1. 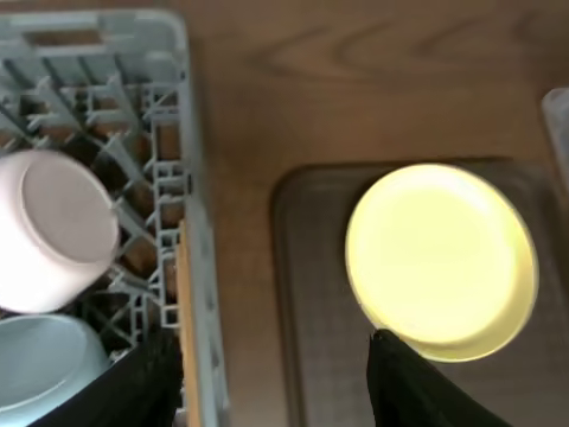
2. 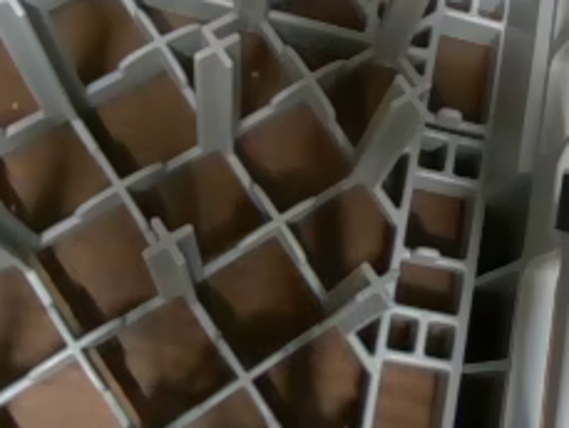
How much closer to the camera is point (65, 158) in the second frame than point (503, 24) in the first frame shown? 0.18 m
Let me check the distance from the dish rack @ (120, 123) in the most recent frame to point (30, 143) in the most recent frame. ~0.03 m
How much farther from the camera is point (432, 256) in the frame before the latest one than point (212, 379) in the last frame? 0.10 m
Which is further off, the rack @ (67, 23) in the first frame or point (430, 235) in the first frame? point (430, 235) in the first frame
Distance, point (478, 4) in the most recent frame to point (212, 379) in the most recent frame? ~0.18 m
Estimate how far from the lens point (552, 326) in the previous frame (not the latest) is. ~0.38 m
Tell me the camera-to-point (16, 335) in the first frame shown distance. ~0.25 m
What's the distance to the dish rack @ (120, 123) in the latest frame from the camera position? ~0.30 m
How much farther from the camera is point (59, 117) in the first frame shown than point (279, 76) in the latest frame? 0.05 m
